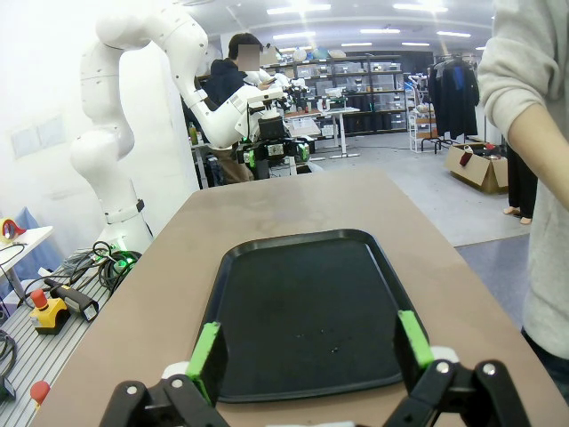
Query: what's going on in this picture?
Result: a black tray sits on a brown table in front of a gripper, with a white robot arm, people and storage shelves around the room.
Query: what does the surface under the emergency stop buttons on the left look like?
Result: silvery with long parallel grooves
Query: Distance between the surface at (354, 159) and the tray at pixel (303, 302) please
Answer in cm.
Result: 449 centimetres
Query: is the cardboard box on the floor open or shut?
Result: the cardboard box is open at the top.
